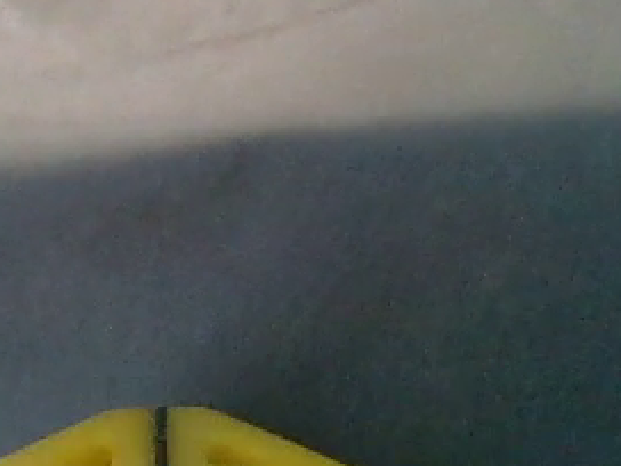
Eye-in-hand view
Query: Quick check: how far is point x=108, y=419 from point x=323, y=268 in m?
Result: 0.027m
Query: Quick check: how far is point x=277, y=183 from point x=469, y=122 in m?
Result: 0.021m
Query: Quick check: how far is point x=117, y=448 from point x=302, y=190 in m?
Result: 0.033m
